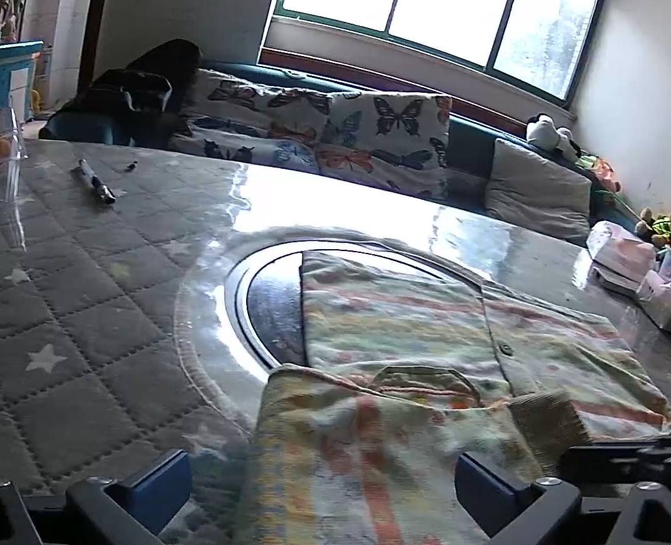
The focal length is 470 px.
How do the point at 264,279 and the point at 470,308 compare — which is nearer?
the point at 264,279

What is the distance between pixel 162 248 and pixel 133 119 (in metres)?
1.22

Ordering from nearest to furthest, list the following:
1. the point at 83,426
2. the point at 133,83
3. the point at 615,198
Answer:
the point at 83,426 < the point at 133,83 < the point at 615,198

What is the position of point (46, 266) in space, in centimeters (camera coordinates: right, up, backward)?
(-21.2, 1.2, -29.6)

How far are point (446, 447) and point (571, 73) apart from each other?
340.8 cm

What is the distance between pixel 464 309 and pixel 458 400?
132 millimetres

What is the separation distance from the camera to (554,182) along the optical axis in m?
2.08

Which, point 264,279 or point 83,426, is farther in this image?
point 264,279

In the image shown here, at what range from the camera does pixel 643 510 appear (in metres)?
0.07

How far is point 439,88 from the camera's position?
2675 millimetres

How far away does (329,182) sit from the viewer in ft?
2.08

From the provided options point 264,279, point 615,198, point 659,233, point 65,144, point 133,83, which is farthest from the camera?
point 615,198

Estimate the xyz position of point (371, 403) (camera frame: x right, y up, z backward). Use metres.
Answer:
(0.017, -0.063, -0.217)

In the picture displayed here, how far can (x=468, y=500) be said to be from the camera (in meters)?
0.12

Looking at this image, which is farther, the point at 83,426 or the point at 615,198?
the point at 615,198

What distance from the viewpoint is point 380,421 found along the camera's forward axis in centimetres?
21.2

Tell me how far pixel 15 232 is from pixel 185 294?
0.18m

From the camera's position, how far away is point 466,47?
2.71 m

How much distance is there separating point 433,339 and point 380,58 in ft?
8.53

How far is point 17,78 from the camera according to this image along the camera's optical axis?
2.55 meters

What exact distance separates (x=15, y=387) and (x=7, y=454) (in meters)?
0.05

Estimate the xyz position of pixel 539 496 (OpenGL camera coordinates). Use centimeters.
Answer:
(4.8, -5.0, -9.1)

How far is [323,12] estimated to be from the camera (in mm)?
2545
